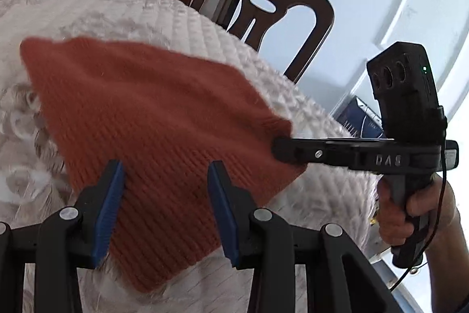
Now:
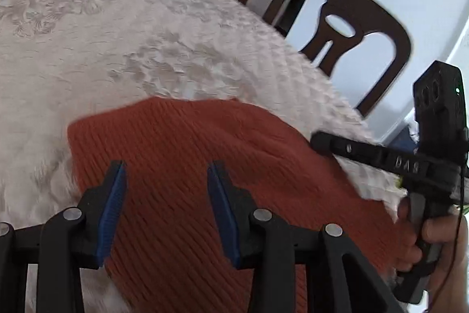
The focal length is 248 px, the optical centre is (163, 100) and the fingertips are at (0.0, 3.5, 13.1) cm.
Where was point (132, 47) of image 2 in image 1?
[65, 23]
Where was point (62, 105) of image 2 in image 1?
[11, 59]
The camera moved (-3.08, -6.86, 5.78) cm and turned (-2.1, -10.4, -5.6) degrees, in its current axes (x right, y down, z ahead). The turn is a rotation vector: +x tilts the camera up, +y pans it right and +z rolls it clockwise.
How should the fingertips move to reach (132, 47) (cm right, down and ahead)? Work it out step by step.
Match in image 1: (65, 23)
Lens distortion: too large to triangulate
Depth by eye: about 26.3 cm
Right of the camera: about -3.4 cm
Down from the camera: about -5.8 cm
Offset = (right, down, depth) - fingertips = (-3.4, -5.8, 26.3) - (0.0, 3.5, 13.1) = (-3.4, -9.3, 13.2) cm
Between the fingers? no
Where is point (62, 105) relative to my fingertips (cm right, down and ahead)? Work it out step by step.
Match in image 1: (11, 59)
Lens distortion: too large to triangulate
Depth by eye: about 18.3 cm
Right of the camera: about -7.9 cm
Down from the camera: about 0.4 cm
Offset = (right, down, depth) - fingertips = (-7.9, 0.4, 18.3) - (0.0, 3.5, 13.1) = (-7.9, -3.1, 5.2) cm
Between the fingers? no
